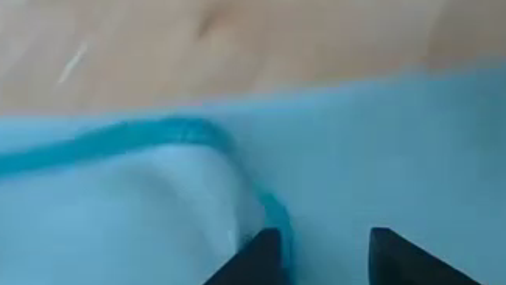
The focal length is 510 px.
Looking at the gripper, is the light blue towel at (452, 159) off to its left or its right?
The lateral correction needed for the light blue towel at (452, 159) is to the right.
Robot, how far up or down in your own frame do you need to shift to line up with the light blue towel at (452, 159)?
The TCP, moving up or down in the tool frame to center on the light blue towel at (452, 159), needs to go 0.9 centimeters up.
Looking at this photo, what's the depth of the light blue towel at (452, 159)?
The light blue towel at (452, 159) is at a depth of 14.2 centimeters.
